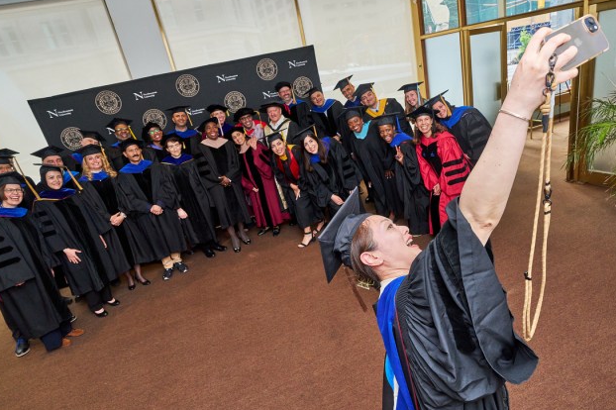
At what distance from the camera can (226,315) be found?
3.82m

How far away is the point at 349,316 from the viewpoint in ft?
10.9

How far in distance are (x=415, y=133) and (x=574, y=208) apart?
212 cm

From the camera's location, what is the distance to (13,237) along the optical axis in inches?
144

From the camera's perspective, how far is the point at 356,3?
7.06 meters

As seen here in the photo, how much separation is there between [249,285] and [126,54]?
448 centimetres

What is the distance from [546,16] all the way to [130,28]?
310 inches

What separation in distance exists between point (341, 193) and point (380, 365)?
2.58 metres

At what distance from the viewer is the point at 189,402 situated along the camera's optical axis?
111 inches

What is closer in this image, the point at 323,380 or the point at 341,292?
the point at 323,380

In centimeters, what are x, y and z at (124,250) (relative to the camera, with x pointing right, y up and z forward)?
(-230, -58, 499)

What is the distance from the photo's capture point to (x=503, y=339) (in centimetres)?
79

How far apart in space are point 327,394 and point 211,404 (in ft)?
2.78

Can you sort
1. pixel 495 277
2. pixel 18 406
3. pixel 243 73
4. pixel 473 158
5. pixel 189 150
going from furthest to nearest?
pixel 243 73, pixel 189 150, pixel 473 158, pixel 18 406, pixel 495 277

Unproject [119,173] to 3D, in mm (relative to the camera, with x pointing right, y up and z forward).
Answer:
(-2186, 356, 4650)

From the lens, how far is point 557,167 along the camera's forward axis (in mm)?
5608

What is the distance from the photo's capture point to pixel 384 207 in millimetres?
5046

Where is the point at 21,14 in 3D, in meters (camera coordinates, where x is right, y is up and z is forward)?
(-4.22, 2.81, 6.09)

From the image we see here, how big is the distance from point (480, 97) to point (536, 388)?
6245mm

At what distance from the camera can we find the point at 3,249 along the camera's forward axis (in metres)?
3.59

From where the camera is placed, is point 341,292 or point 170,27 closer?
point 341,292

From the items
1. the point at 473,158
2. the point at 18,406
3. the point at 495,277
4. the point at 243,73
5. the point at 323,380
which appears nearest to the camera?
the point at 495,277
